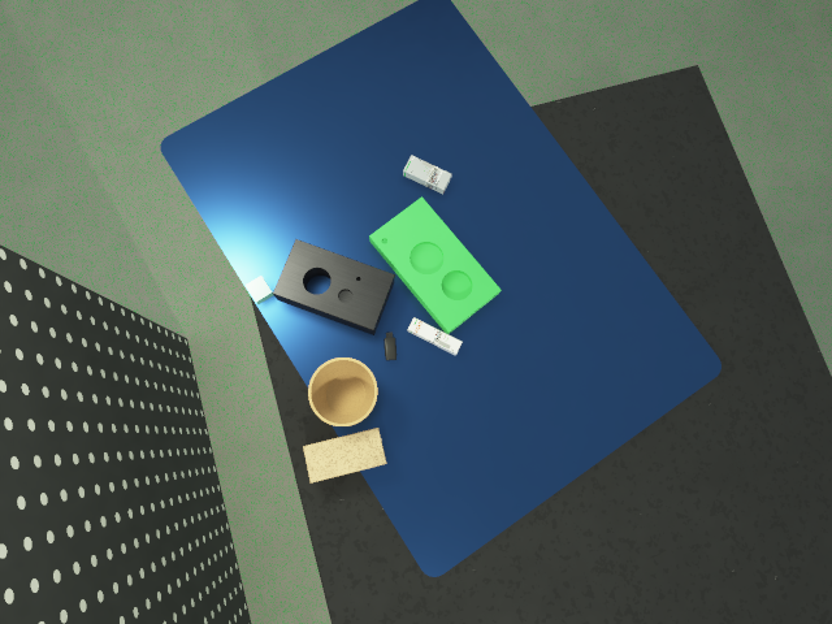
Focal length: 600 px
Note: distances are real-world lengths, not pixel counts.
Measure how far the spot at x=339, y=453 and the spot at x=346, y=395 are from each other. about 7 centimetres
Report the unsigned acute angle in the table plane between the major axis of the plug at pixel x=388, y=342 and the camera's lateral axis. about 85°
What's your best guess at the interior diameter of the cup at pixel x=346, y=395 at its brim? about 7 centimetres
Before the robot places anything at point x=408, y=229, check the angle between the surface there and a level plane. about 0°
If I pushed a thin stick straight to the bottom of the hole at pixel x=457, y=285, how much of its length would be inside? about 1 centimetre
